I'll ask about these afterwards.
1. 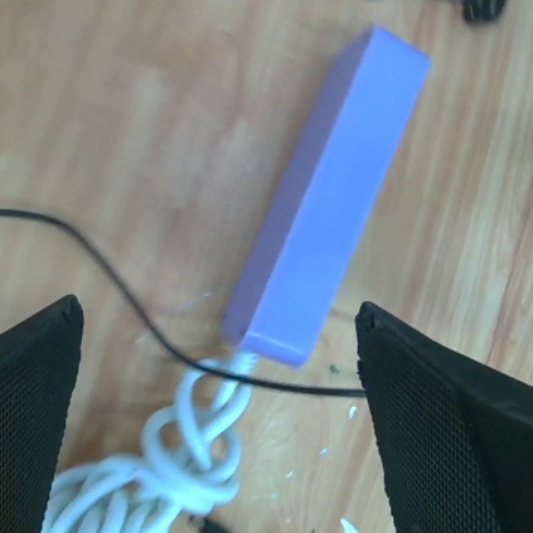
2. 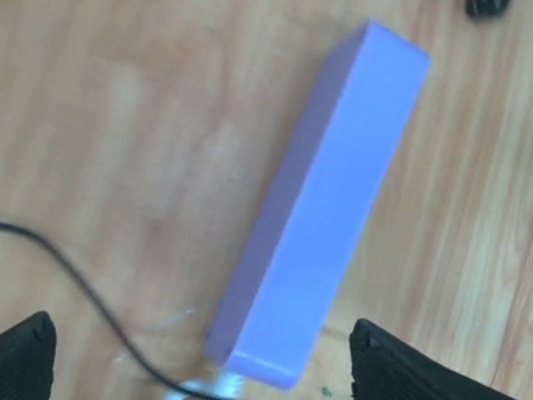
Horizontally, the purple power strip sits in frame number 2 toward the right.
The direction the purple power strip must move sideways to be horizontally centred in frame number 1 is left.
